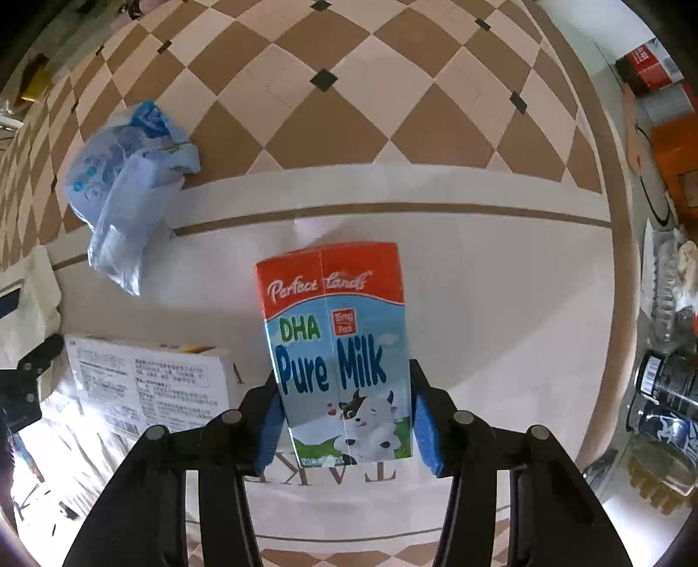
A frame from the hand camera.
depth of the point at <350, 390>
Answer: 9.8 cm
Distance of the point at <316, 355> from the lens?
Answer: 9.3 cm
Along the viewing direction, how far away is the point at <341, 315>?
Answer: 9.3 cm
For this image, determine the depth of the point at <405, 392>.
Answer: 9.8 cm
